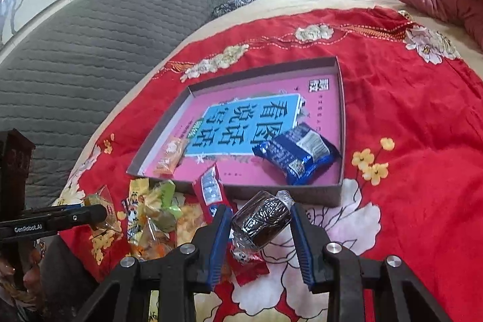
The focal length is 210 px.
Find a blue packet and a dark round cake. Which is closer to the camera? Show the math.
Blue packet: at (294, 153), depth ≈ 19.2 cm
Dark round cake: at (262, 220), depth ≈ 10.9 cm
Depths: 10.9 < 19.2
Closer to the camera: dark round cake
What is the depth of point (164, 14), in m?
0.81
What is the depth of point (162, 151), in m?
0.32
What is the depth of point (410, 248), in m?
0.11
